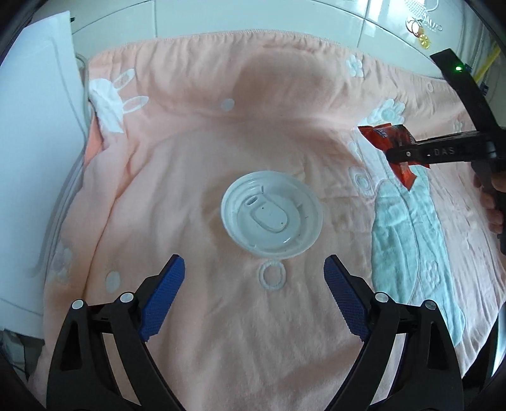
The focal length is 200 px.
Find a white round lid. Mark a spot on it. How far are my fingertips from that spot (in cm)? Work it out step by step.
Where the fingertips would meet: pixel (254, 255), depth ≈ 13.1 cm
White round lid: pixel (273, 216), depth ≈ 19.1 cm
Forward = object depth - fingertip depth = 19.1 - 13.1 = 6.0 cm
Right of the fingertips ≈ 1.8 cm
Down from the fingertips ≈ -2.3 cm
Distance = √(forward² + right² + down²) = √(6.0² + 1.8² + (-2.3)²) = 6.7 cm
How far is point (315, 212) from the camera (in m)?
0.19
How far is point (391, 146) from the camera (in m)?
0.18
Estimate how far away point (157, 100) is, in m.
0.23
